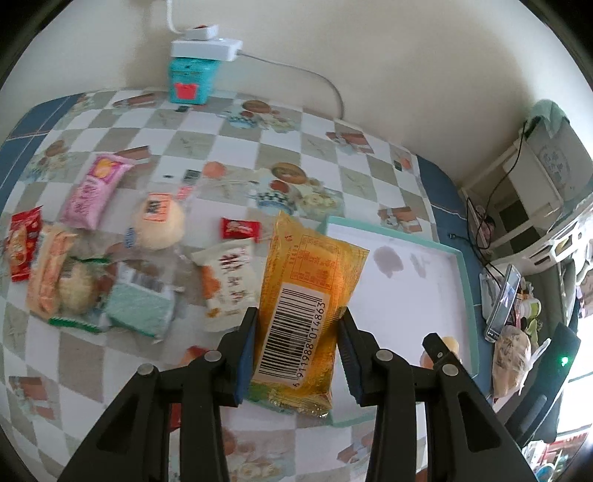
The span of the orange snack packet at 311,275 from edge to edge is 3.8 centimetres.
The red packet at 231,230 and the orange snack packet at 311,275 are 14.8 centimetres apart.
